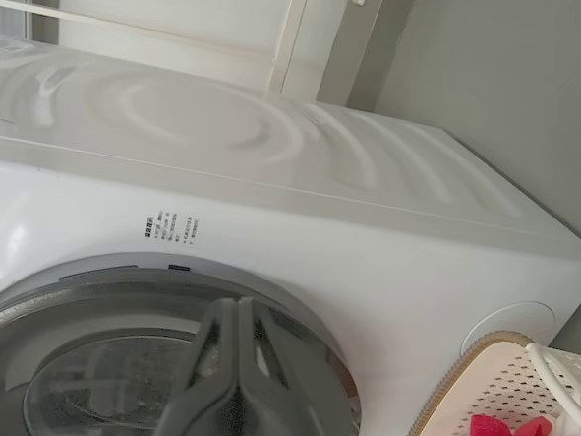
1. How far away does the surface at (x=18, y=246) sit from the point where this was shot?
40.6 centimeters
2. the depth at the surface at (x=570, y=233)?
56.1 centimeters
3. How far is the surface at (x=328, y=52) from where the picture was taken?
125.0 centimeters
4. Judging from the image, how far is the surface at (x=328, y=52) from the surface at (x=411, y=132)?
56.2 centimeters
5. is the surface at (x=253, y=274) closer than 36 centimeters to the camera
no
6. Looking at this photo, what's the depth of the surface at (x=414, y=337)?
53.7 centimeters
